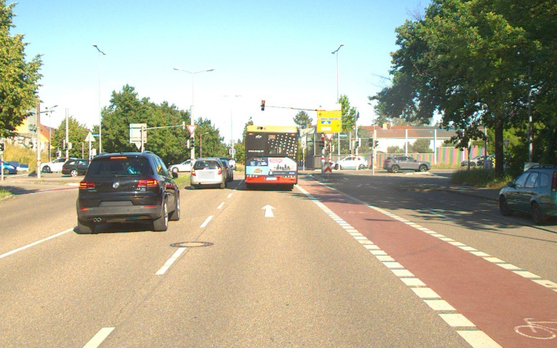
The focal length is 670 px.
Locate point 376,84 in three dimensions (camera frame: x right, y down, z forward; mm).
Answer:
(5414, -4728, 37067)

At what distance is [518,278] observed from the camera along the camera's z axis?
894cm

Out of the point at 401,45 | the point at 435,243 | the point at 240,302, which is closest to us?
the point at 240,302

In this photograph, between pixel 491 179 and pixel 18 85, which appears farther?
pixel 491 179

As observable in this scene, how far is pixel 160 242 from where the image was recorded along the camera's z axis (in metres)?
12.6

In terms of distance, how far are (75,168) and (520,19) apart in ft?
145

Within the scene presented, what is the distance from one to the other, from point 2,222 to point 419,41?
26583 mm

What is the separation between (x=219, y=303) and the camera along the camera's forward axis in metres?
7.33

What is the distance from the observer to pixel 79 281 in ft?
28.9

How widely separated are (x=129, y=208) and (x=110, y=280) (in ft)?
15.9

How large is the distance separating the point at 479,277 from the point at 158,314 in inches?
174

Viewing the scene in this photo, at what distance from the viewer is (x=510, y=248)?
12.2 m

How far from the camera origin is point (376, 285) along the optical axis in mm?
8357

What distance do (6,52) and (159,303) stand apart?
24.6 m

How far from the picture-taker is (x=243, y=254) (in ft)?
36.1

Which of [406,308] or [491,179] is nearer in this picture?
[406,308]

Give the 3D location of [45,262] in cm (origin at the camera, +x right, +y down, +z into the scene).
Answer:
(-361, 131, 1052)

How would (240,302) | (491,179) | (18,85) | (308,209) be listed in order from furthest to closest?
(491,179), (18,85), (308,209), (240,302)

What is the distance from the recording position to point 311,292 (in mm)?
7975

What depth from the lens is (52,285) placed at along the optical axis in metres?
8.59

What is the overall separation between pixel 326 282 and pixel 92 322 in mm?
3194

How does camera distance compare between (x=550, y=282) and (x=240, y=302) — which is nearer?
(x=240, y=302)

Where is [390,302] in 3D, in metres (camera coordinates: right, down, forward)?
(1.23, 1.35, 7.40)
